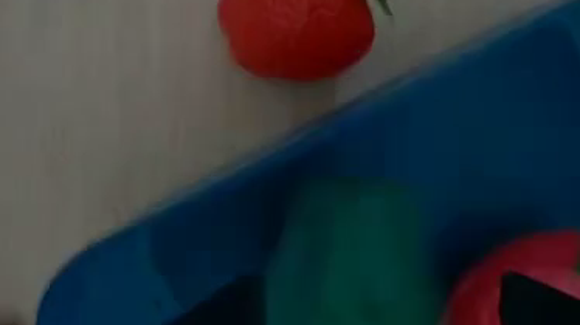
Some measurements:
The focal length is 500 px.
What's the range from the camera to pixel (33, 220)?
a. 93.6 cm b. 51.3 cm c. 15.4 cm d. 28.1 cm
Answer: c
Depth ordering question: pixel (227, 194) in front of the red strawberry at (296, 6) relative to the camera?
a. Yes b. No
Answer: b
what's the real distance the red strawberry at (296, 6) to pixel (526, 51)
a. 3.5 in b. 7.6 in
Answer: a
